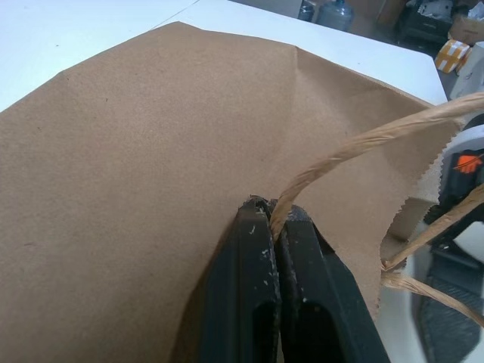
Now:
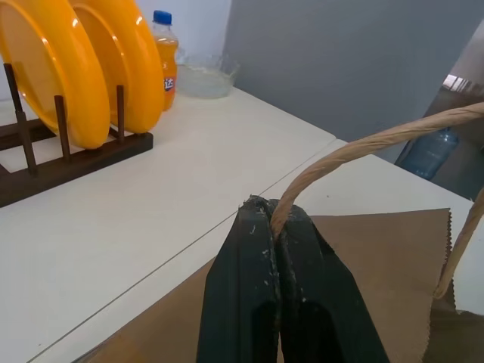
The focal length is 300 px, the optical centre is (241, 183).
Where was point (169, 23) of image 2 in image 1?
out of view
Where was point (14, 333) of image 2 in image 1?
out of view
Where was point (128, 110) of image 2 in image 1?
out of view
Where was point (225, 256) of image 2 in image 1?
on the gripper
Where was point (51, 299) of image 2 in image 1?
out of view
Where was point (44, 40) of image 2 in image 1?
out of view
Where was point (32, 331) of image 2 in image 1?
out of view
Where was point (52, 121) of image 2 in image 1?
out of view
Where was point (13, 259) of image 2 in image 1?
out of view
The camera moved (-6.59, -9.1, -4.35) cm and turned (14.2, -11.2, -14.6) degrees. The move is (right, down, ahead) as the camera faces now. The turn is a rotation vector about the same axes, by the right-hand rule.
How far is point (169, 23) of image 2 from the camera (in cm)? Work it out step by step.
In image 1: out of view, so can't triangulate
Estimated depth ~ 44.2 cm
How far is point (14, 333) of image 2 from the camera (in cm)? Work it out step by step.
In image 1: out of view, so can't triangulate
Estimated depth ~ 21.0 cm
